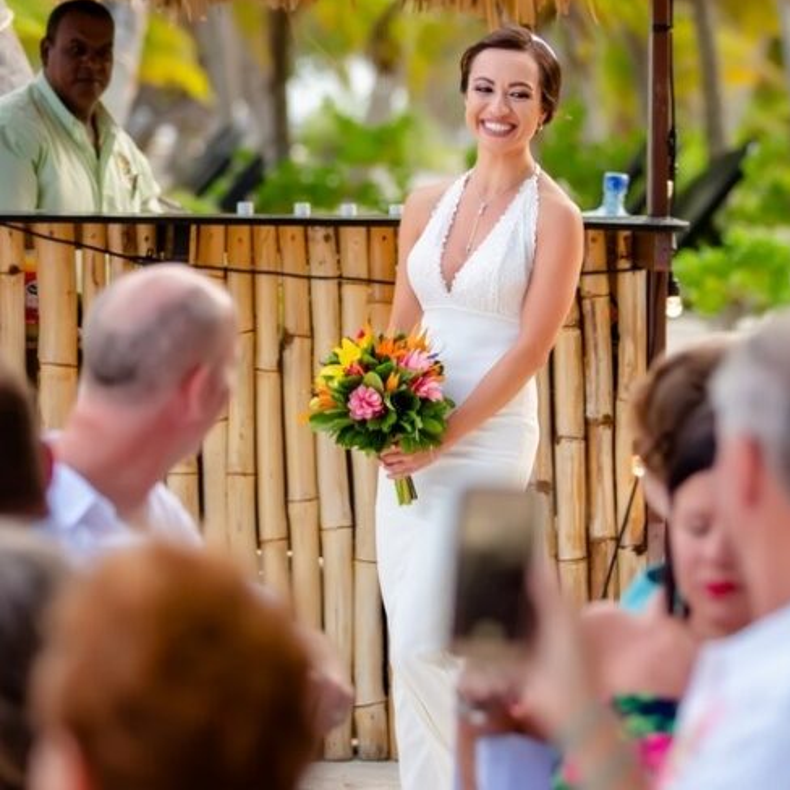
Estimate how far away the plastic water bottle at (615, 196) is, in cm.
1002.5
